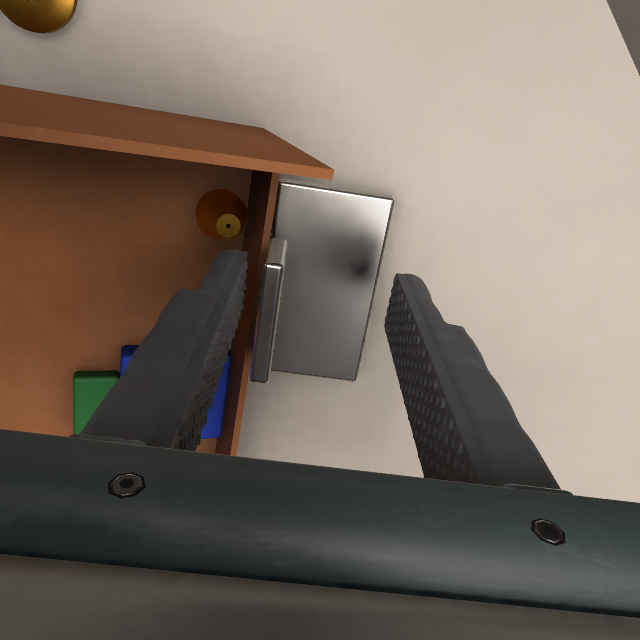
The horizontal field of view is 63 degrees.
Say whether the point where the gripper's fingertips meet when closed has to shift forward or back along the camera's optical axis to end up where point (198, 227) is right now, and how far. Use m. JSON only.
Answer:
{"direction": "forward", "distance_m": 0.022}

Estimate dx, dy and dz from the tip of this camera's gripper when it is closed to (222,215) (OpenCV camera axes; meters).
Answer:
(-0.039, -0.031, 0.005)

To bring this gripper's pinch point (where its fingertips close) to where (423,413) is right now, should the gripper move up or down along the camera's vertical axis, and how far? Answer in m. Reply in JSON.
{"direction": "down", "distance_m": 0.037}

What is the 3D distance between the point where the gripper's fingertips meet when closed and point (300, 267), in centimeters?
3.6

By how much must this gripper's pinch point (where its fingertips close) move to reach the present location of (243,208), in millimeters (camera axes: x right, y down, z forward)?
(-32, -36, 18)

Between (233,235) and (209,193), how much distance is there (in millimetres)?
22

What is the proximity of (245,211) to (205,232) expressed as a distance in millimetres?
20

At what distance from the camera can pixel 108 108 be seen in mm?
182

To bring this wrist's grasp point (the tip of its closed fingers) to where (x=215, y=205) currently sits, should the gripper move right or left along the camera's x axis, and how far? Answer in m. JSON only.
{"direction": "left", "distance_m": 0.043}

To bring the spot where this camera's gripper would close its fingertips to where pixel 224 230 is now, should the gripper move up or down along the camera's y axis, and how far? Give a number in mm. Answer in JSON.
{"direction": "up", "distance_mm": 25}

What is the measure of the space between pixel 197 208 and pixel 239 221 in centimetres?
2.1

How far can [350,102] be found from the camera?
21.9 cm

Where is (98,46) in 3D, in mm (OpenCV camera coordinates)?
(-89, -109, 209)

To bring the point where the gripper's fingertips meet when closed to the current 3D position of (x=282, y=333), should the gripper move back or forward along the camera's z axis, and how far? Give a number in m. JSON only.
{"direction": "forward", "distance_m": 0.047}

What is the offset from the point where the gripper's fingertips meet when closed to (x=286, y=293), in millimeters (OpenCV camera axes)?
(-15, -1, 38)

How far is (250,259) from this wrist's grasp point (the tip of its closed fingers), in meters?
0.038

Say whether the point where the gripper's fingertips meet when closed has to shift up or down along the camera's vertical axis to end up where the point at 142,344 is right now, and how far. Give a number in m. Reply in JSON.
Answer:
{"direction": "down", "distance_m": 0.018}

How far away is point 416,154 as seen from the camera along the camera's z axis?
0.228 metres

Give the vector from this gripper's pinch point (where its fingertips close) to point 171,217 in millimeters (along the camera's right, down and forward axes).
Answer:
(-63, -32, 16)

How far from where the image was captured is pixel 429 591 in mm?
63
